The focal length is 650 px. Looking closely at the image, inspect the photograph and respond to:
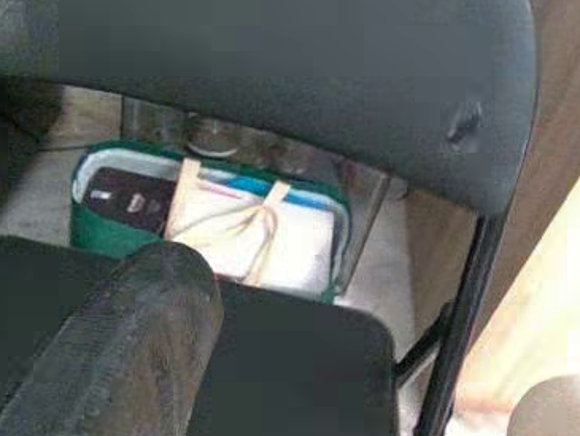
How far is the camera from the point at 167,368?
8.0 cm

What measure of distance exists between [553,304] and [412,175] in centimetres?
42.5

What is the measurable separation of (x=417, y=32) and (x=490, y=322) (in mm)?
485

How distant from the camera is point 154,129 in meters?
0.96

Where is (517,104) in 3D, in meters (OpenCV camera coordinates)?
(0.148, -0.074, 0.411)

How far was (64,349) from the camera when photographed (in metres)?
0.07

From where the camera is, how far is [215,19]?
0.40m

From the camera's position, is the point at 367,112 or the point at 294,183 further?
the point at 294,183

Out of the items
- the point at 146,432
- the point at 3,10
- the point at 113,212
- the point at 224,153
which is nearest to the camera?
the point at 146,432

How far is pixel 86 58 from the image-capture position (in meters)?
0.41

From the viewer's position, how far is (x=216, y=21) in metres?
0.40

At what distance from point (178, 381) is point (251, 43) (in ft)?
1.14

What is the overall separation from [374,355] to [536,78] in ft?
0.85

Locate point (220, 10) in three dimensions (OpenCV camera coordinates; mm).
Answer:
(-40, -124, 401)

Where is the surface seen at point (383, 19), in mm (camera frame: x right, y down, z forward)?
(59, -122, 401)

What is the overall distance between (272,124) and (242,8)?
0.233 feet

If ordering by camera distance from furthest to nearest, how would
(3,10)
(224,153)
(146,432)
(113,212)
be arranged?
(224,153) > (113,212) > (3,10) > (146,432)

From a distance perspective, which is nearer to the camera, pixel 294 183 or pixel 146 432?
pixel 146 432

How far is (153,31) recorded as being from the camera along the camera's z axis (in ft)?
1.32

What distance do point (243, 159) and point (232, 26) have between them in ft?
2.10

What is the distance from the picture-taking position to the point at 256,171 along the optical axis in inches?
35.53

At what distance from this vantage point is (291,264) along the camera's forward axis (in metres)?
0.84
